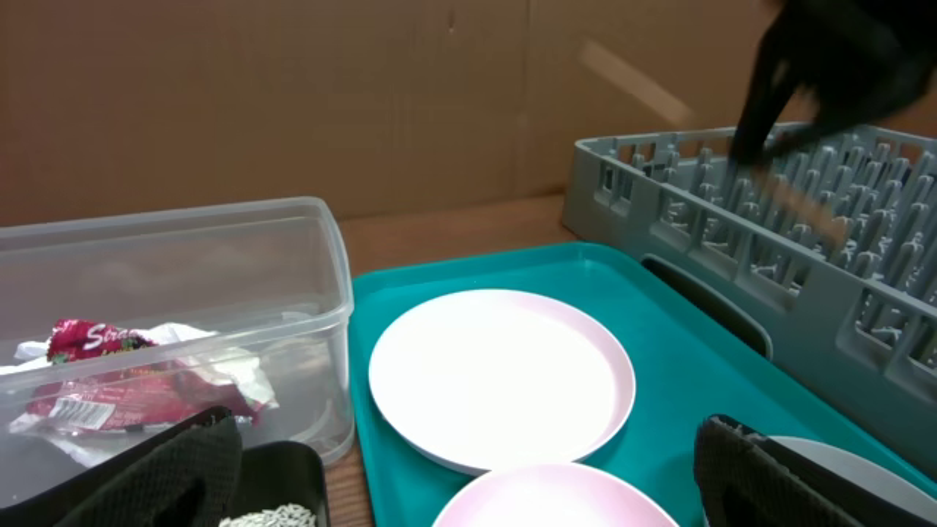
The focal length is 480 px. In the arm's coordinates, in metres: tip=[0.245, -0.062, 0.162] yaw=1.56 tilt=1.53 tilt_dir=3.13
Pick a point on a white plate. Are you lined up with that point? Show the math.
White plate: pixel (502, 372)
Spot straight below the gripper: below the picture
Gap right in the picture ≈ 0.031 m
Gap up in the picture ≈ 0.209 m
Picture right, in the arm's axes = (cos(yaw), sin(yaw)) = (cos(1.56), sin(1.56)) = (0.011, 1.000)
Picture up, in the arm's axes = (-sin(yaw), cos(yaw)) = (-1.000, 0.011)
Move = gap right × picture right + gap up × picture up = 0.031 × (0.011, 1.000) + 0.209 × (-1.000, 0.011) = (-0.209, 0.033) m
Goal = tip + move = (0.245, -0.062) + (-0.209, 0.033) = (0.036, -0.029) m
Length of the move = √((-0.209)² + 0.033²) = 0.212 m
Lined up (within 0.02 m)? 0.212 ≥ 0.02, so no
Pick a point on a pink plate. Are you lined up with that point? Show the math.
Pink plate: pixel (561, 495)
Spot straight below the gripper: below the picture
Gap right in the picture ≈ 0.050 m
Gap up in the picture ≈ 0.085 m
Picture right, in the arm's axes = (cos(yaw), sin(yaw)) = (cos(1.56), sin(1.56)) = (0.011, 1.000)
Picture up, in the arm's axes = (-sin(yaw), cos(yaw)) = (-1.000, 0.011)
Move = gap right × picture right + gap up × picture up = 0.050 × (0.011, 1.000) + 0.085 × (-1.000, 0.011) = (-0.084, 0.051) m
Goal = tip + move = (0.245, -0.062) + (-0.084, 0.051) = (0.161, -0.011) m
Length of the move = √((-0.084)² + 0.051²) = 0.098 m
Lined up (within 0.02 m)? 0.098 ≥ 0.02, so no
